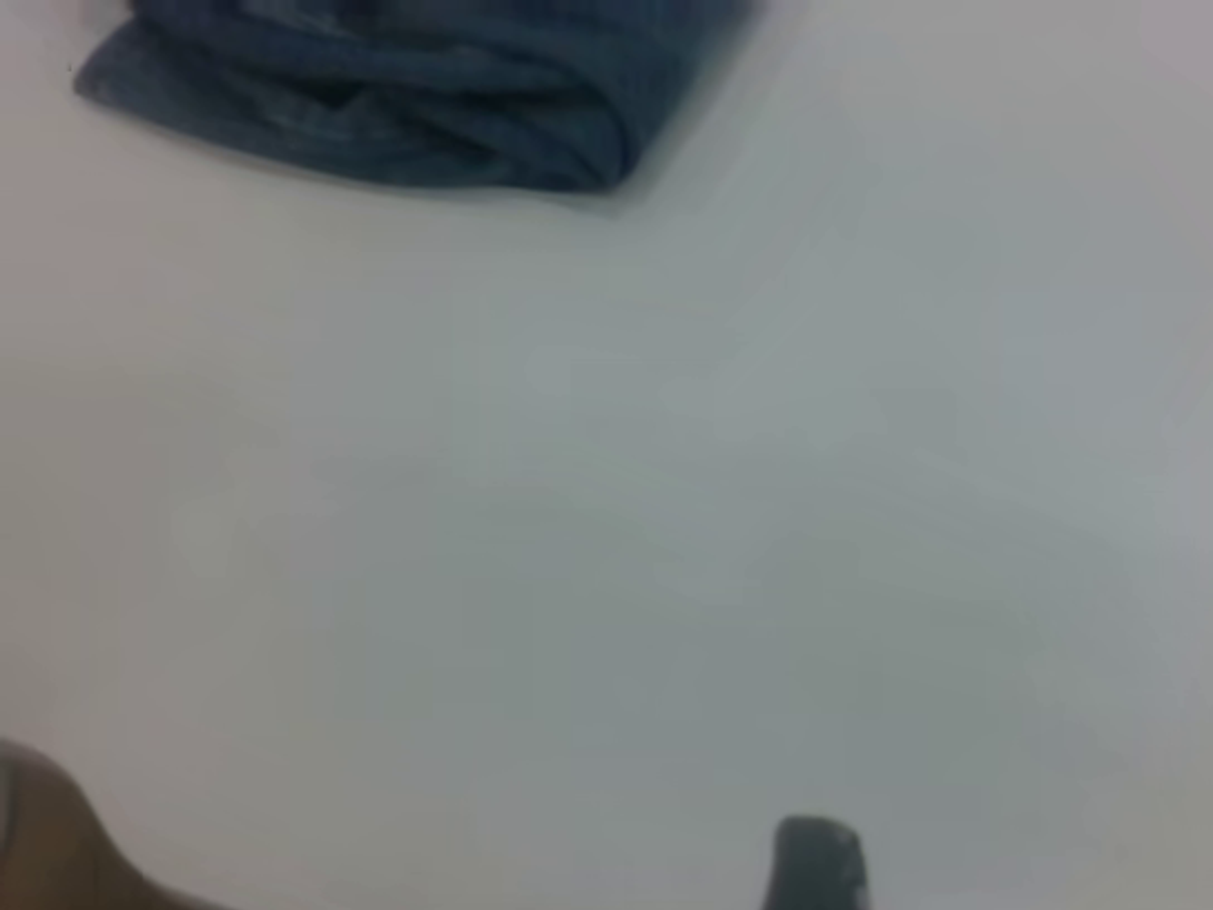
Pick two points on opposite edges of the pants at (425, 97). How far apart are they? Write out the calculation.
True size ≈ 24.0 cm
Edge pixels: (83, 97), (681, 97)
Size in the image = 681 - 83 = 598 px
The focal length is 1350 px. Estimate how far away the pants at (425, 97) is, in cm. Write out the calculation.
Depth = focal length * true size / size in the image = 1350 * 24.0 / 598 = 54.2 cm
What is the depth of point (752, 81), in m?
0.553
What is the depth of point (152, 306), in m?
0.493
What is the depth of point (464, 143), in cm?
53.1
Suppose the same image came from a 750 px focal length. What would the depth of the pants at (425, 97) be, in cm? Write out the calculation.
Depth = focal length * true size / size in the image = 750 * 24.0 / 598 = 30.1 cm
